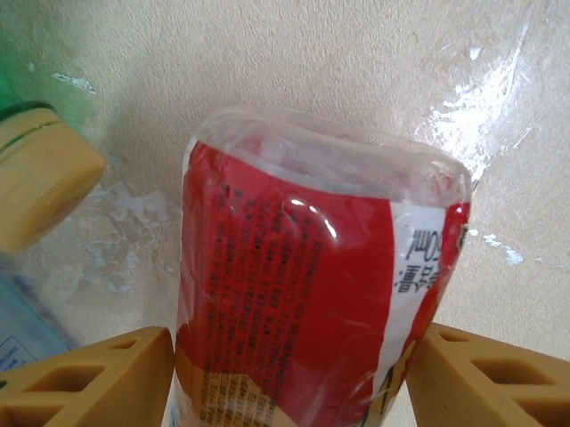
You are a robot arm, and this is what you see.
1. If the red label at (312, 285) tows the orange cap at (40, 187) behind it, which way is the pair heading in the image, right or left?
right
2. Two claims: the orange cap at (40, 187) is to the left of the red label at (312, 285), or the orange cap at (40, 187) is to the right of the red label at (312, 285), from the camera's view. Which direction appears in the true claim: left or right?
left
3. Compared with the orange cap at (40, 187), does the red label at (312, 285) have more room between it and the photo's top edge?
yes
